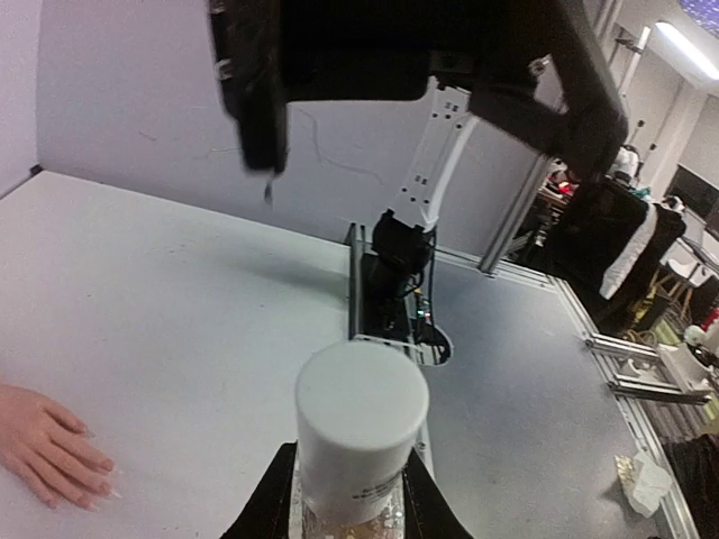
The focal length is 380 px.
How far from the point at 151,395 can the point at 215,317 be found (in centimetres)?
15.0

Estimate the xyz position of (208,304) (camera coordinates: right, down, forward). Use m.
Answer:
(-0.196, 0.059, 0.504)

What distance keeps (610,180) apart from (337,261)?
1.281m

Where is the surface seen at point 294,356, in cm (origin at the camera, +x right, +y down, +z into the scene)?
(-7.0, 12.1, 47.8)

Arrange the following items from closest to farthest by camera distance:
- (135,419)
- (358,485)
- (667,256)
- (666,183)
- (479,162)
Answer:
(358,485)
(135,419)
(479,162)
(667,256)
(666,183)

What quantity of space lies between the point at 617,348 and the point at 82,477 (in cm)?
93.2

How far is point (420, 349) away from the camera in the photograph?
0.541 metres

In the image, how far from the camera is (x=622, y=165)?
5.180 ft

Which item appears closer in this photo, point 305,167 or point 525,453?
point 525,453

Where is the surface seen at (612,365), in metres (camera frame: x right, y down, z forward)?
(0.560, 0.219, 0.662)

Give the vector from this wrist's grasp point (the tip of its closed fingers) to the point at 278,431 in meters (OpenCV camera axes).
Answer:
(-0.078, 0.132, 0.289)

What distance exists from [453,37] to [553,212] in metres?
1.857

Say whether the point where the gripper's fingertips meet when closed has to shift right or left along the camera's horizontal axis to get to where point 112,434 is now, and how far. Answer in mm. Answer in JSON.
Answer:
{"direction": "left", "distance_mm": 241}

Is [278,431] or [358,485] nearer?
[358,485]

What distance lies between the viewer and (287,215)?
0.745m

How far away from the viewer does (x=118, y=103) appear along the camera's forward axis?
611mm

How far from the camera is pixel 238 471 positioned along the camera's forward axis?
0.330 m

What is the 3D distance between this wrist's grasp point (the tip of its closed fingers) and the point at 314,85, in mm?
117

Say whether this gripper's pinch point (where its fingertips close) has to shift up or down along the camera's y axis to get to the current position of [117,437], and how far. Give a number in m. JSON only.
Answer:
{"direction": "down", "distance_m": 0.125}

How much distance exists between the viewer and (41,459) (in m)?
0.237

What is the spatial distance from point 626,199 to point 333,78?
5.043 feet

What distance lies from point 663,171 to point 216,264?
563.9cm

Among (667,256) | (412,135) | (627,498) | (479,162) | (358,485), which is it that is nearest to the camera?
(358,485)

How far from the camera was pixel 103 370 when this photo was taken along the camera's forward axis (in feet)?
1.196

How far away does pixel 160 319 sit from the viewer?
0.455 m

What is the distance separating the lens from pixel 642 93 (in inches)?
131.85

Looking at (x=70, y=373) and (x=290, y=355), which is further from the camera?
(x=290, y=355)
